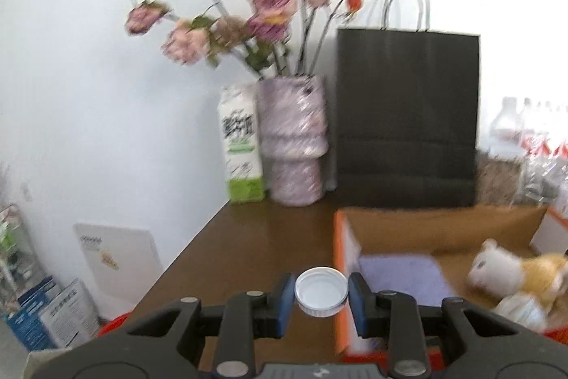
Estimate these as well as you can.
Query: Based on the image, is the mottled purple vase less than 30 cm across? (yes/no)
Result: Yes.
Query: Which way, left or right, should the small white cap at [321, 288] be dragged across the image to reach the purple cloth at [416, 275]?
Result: right
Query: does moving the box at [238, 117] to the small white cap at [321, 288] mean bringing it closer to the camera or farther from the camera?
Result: closer
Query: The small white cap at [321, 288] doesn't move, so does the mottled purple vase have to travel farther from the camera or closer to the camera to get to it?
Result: closer
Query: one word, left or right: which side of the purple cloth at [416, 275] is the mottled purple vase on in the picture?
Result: left
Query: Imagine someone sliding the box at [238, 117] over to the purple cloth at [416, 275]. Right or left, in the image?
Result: right
